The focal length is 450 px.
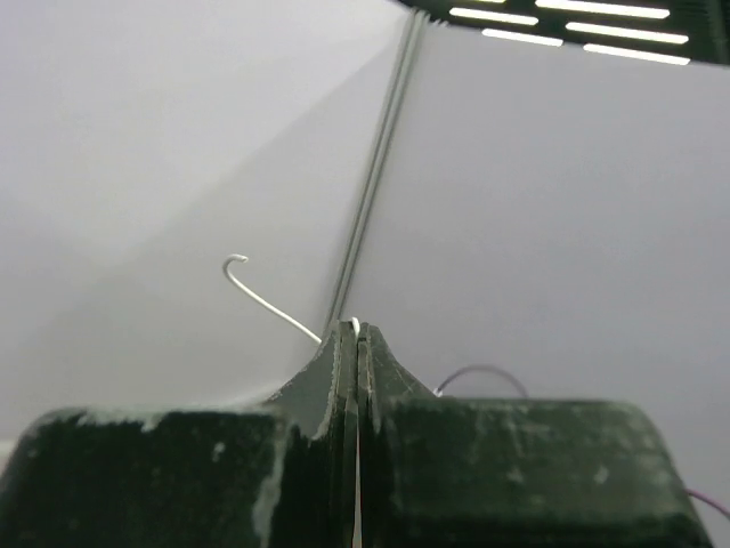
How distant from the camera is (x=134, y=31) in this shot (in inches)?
23.53

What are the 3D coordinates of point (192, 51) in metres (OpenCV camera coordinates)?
(-0.259, -0.334, 0.660)

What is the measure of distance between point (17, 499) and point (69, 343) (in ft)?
2.739

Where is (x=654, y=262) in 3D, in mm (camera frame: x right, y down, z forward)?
(471, -24, 726)

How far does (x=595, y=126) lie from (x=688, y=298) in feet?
1.048

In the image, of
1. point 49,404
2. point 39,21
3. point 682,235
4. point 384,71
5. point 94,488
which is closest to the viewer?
point 94,488

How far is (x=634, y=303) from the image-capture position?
0.750 m

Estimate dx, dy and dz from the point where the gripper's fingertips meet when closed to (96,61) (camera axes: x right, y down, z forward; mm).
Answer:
(-352, -301, 433)

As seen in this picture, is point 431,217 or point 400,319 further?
point 400,319

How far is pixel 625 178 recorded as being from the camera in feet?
2.422

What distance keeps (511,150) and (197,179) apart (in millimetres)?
578

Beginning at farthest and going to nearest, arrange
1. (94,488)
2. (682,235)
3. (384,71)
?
(384,71), (682,235), (94,488)

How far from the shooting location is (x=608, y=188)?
75.7cm

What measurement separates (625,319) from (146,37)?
33.94 inches

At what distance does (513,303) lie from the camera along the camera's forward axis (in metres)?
0.887

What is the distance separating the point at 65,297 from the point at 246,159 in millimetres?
370

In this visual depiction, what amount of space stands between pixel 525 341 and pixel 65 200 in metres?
0.815

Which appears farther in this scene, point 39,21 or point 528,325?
point 528,325

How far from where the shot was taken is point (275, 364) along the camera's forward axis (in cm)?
113.7

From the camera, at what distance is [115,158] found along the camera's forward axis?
0.648 meters

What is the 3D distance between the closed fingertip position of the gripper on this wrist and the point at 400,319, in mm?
928

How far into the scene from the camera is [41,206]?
60.8 cm

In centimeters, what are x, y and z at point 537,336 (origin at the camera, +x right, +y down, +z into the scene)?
(33.2, 11.5, 86.2)

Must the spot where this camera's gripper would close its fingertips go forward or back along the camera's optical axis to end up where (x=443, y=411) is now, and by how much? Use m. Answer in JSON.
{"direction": "back", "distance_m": 0.115}

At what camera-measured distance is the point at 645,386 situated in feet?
2.472

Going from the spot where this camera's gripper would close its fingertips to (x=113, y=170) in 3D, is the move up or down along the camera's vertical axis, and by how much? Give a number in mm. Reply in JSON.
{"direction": "up", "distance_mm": 174}

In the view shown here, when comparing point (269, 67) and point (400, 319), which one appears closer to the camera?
point (269, 67)
